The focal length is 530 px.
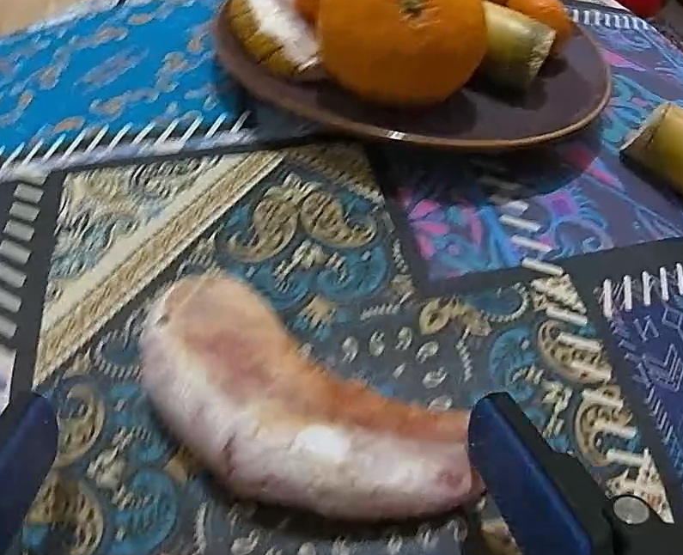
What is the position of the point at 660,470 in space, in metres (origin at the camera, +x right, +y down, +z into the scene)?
(0.096, 0.057, 0.128)

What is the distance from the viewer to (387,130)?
0.175m

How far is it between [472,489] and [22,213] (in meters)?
0.177

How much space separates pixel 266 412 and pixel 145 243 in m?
0.084

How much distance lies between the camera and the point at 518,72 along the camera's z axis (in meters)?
0.209

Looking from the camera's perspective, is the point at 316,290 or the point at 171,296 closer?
the point at 171,296

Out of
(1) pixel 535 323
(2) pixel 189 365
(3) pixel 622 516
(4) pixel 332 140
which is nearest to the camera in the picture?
(3) pixel 622 516

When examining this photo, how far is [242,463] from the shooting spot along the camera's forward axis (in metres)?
0.109

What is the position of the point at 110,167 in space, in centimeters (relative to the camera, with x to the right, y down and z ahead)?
(-8.9, -4.2, 18.8)

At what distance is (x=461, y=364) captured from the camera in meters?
0.150

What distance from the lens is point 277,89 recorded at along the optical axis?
199 millimetres

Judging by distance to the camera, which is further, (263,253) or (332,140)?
(332,140)

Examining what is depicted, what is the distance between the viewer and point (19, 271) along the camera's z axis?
15.6 cm

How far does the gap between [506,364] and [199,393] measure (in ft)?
0.289

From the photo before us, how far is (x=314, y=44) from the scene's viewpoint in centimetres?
20.7

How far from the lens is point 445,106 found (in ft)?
0.695

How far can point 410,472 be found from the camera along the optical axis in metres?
0.111

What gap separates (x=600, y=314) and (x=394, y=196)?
0.084m

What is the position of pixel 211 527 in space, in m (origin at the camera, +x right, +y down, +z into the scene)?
(-0.030, 0.062, 0.116)

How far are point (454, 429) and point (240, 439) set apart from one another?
1.98 inches

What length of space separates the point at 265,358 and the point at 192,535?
0.048 m

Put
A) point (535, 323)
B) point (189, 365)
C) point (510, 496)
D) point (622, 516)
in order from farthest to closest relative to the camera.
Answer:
point (535, 323) > point (189, 365) > point (510, 496) > point (622, 516)
